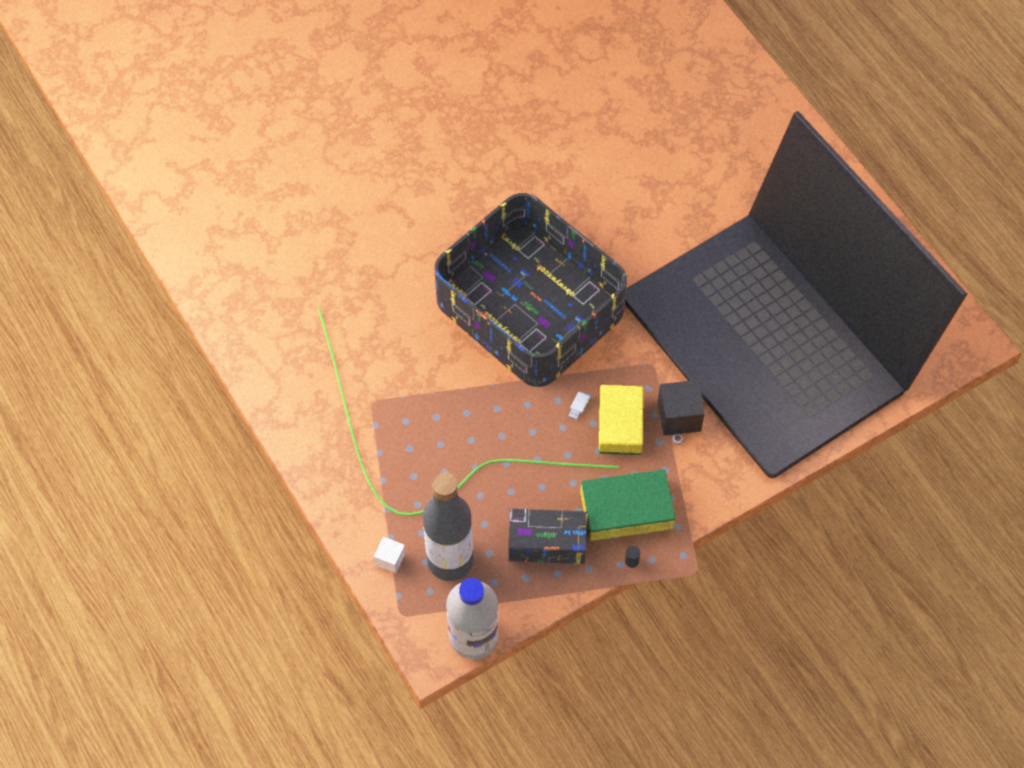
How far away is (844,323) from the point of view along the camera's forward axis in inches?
105.23

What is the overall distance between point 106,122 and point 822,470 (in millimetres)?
1153

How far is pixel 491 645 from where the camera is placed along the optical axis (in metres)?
2.44

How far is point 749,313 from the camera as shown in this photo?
8.791 ft

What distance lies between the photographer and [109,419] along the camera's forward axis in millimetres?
3386

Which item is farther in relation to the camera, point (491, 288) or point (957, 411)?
point (957, 411)

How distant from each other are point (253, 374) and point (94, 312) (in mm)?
934

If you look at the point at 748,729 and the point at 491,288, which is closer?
the point at 491,288

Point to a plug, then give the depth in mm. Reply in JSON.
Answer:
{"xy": [578, 405], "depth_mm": 2617}

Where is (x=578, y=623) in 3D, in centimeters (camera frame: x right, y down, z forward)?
(11.0, 39.5, 320.6)

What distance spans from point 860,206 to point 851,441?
12.34 inches

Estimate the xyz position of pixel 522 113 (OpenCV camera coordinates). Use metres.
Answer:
(0.015, -0.397, 2.856)

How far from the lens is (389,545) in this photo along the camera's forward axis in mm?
2498

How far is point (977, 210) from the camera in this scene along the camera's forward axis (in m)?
3.59

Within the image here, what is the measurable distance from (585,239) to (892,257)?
16.27 inches

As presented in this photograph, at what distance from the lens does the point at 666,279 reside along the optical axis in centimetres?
270.7

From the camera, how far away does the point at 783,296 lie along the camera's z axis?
2693 millimetres

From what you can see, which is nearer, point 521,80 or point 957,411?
point 521,80

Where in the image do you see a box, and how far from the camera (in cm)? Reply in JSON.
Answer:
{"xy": [547, 536], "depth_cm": 248.7}
